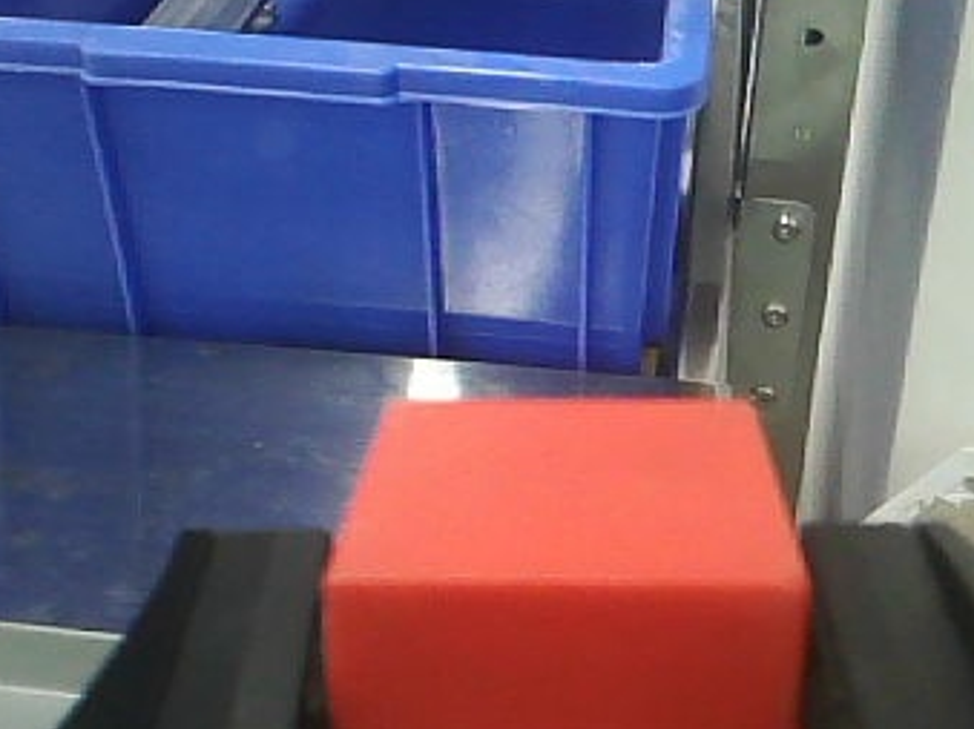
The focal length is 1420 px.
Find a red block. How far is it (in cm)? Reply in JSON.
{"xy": [567, 615], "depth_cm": 9.1}
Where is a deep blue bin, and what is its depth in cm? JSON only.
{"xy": [432, 165], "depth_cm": 56.8}
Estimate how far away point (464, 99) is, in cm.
53.8
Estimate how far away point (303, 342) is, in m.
0.63
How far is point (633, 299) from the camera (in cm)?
59.8
